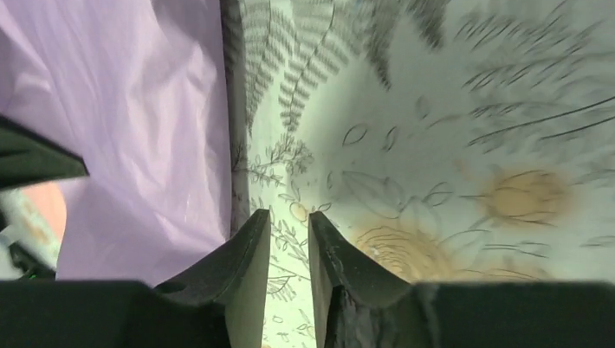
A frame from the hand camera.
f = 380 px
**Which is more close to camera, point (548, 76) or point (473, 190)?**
Point (548, 76) sits closer.

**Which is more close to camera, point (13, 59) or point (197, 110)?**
Point (197, 110) sits closer.

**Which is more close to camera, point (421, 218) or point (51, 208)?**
Point (421, 218) sits closer.

